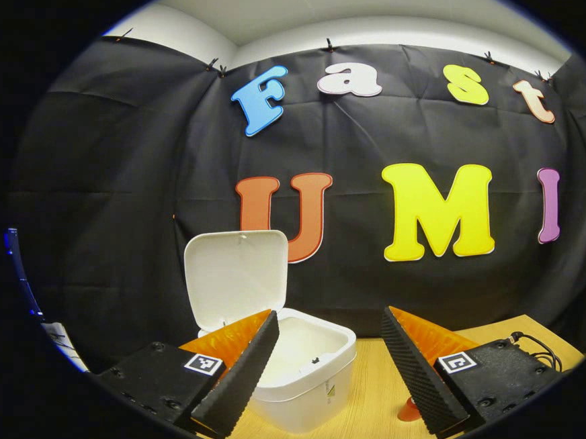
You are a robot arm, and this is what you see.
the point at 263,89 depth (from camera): 71.7 centimeters.
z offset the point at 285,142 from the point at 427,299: 16.5 centimeters.
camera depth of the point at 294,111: 66.0 centimeters.
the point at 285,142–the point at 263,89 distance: 33.4 centimeters.
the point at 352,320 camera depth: 56.4 centimeters.
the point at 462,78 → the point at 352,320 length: 109.4 centimeters.
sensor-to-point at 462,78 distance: 45.5 centimeters.
